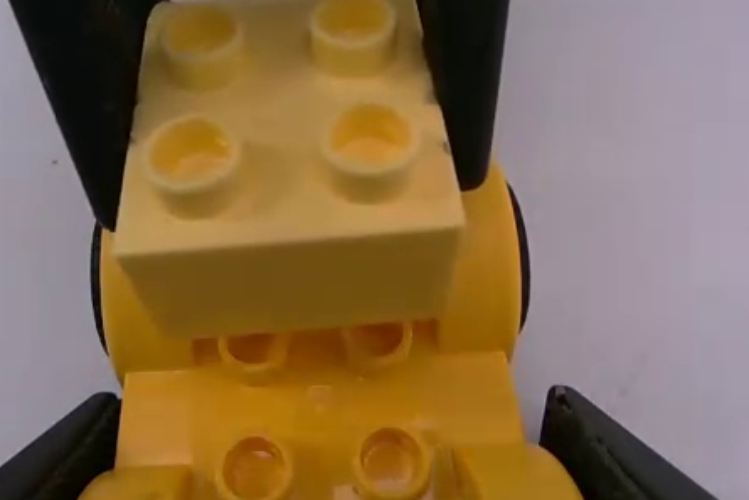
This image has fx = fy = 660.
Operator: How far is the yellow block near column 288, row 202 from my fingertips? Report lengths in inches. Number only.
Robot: 1.8
